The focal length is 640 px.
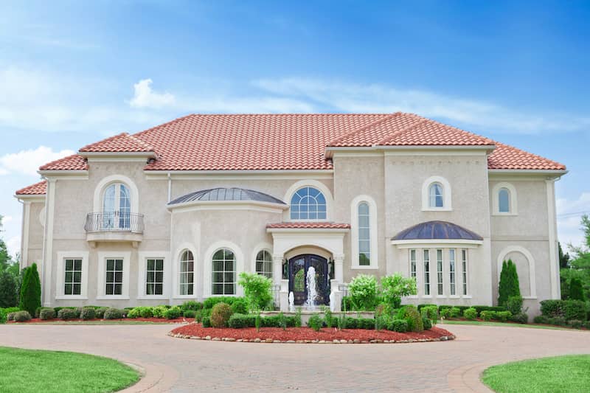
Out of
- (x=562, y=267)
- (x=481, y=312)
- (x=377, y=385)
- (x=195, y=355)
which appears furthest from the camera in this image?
(x=562, y=267)

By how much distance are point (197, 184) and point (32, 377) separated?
20.2 m

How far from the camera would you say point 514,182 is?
100.0ft

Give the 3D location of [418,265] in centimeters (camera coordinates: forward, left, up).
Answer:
(2789, -537, -301)

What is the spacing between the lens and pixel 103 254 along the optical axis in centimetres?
3002

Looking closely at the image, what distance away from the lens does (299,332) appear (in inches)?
718

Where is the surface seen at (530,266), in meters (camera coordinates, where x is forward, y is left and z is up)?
(29.91, -10.98, -3.27)

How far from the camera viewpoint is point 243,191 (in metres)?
29.0

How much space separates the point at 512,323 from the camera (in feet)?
89.5

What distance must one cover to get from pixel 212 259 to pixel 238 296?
202cm

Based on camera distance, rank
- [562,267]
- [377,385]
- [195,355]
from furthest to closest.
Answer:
[562,267]
[195,355]
[377,385]

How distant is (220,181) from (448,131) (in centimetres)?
1096

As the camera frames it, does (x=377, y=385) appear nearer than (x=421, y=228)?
Yes

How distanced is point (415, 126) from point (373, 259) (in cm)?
678

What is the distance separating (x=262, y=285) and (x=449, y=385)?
12.0 meters

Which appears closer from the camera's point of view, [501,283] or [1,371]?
[1,371]

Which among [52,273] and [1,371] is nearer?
[1,371]

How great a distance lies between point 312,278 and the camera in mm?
28812

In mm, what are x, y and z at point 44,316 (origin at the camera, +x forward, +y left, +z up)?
(27406, 10695, -5135)

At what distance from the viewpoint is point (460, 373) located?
40.2 ft

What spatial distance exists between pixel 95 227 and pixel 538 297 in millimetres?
20774

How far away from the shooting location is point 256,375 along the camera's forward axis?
1182 centimetres

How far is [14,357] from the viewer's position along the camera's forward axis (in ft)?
40.8
